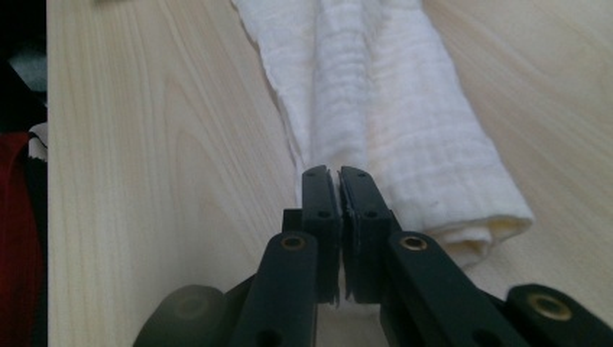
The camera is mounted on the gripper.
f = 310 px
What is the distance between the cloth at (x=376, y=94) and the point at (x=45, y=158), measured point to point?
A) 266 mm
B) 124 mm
A)
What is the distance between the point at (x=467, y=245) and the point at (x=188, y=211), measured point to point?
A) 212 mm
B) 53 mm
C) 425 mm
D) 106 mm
D)
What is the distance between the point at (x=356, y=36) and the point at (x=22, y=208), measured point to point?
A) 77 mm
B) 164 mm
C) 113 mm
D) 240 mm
D)
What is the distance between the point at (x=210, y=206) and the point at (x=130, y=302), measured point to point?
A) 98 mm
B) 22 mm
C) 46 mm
C)
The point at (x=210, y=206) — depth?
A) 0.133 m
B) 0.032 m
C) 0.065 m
A)
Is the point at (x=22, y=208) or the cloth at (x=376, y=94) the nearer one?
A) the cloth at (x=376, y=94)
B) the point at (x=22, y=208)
A)
